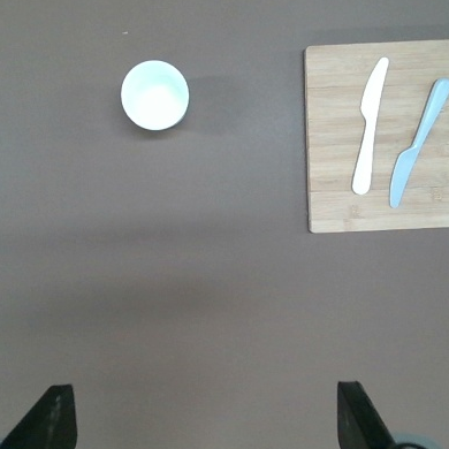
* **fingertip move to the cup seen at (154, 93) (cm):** 8 to the left, 18 up, 38 forward
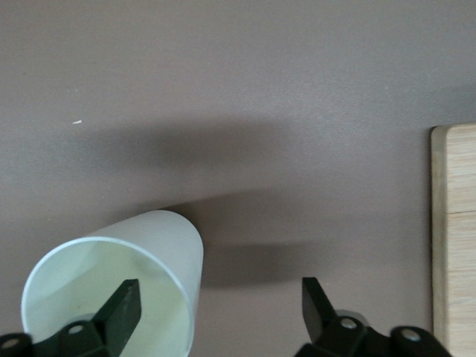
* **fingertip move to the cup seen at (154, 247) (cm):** 3 to the left, 3 up, 4 back
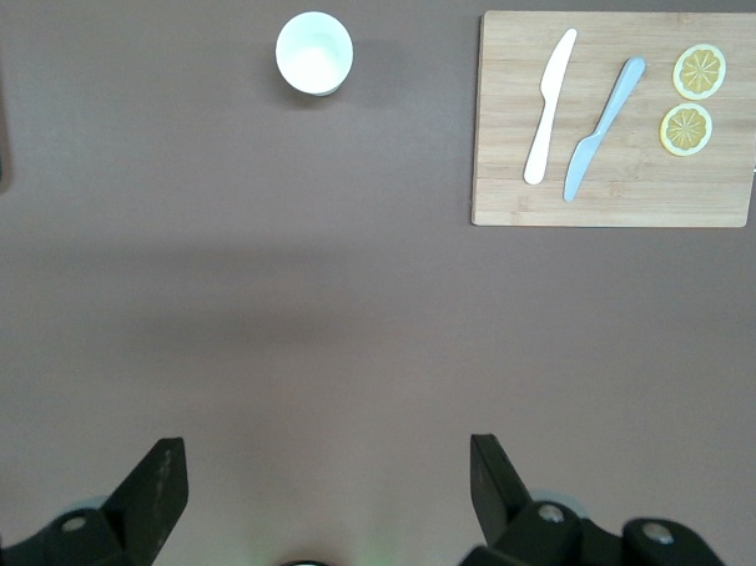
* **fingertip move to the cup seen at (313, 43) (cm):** 3 to the left, 25 up, 36 forward
